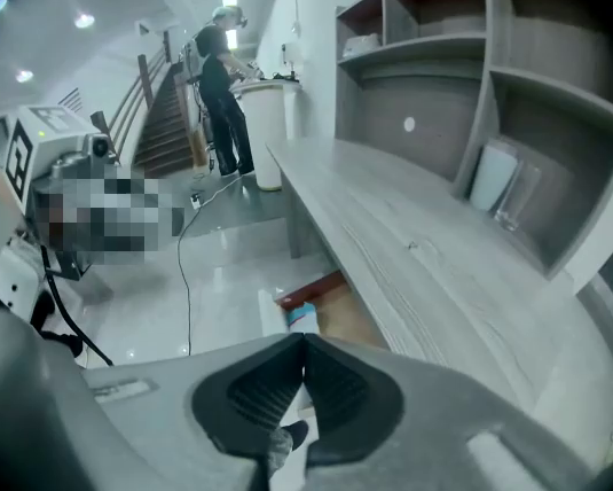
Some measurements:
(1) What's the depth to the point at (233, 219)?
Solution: 104.3cm
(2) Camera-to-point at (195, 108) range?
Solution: 169.1cm
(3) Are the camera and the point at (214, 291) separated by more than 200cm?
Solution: nope
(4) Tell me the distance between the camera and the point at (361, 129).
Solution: 70.1cm
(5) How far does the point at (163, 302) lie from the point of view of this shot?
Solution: 92.7cm
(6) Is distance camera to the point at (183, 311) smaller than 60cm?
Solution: nope
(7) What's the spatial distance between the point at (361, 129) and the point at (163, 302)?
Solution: 153.5cm
